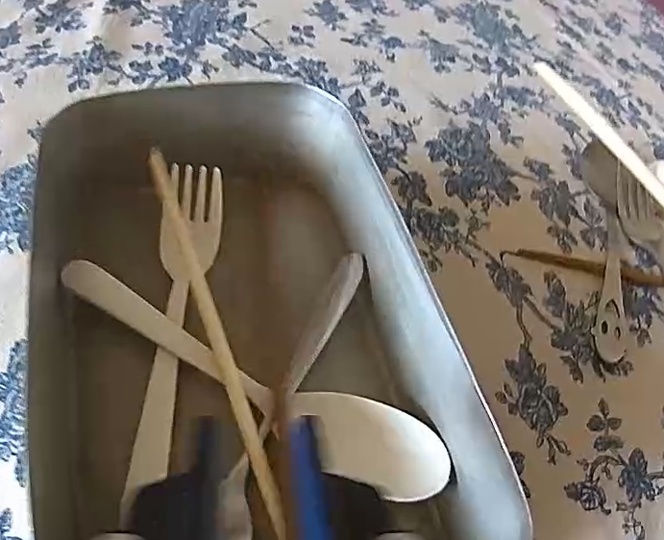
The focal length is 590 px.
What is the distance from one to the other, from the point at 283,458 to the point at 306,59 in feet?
0.84

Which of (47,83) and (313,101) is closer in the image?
(313,101)

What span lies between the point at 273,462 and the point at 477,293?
11.9 centimetres

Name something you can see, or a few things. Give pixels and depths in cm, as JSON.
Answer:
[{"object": "pale chopstick", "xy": [217, 345], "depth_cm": 20.0}, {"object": "metal tray", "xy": [436, 345], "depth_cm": 17.8}, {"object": "pale fork", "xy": [191, 239], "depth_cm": 23.1}]

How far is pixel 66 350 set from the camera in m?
0.19

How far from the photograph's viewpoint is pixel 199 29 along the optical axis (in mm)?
366

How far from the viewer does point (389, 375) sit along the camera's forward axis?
0.22 metres

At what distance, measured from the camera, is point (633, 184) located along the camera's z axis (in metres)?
0.31

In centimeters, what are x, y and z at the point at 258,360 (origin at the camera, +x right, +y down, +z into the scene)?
(-2.7, 3.3, 21.1)

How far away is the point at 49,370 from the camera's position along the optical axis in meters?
0.16

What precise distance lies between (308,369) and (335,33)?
264mm

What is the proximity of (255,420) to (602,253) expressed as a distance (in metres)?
0.20

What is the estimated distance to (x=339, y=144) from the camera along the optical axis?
0.781 feet

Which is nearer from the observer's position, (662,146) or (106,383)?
(106,383)

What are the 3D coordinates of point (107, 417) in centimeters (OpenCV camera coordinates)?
(-7.6, 5.0, 18.7)

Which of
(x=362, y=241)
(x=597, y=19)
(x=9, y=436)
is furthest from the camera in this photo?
(x=597, y=19)

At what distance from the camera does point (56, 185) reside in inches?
8.03

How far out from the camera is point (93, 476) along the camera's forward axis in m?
0.17
